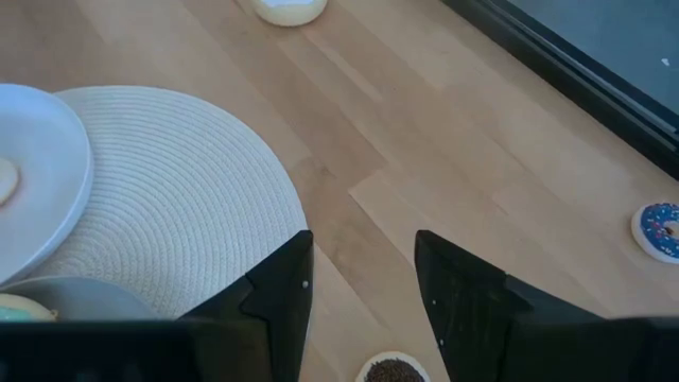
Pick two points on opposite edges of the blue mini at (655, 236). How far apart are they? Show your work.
Real span ≈ 4.5 cm
Edges: (655, 204), (655, 258)
Span in pixels = 258 − 204 = 54 px
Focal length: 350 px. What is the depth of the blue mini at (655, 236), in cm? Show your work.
Depth = focal length × real span / span in pixels = 350 × 4.5 / 54 = 29.2 cm
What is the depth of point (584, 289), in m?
0.264
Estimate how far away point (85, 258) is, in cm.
26.2
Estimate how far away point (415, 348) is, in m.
0.245
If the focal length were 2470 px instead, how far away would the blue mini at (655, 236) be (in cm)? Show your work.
Depth = focal length × real span / span in pixels = 2470 × 4.5 / 54 = 205.8 cm
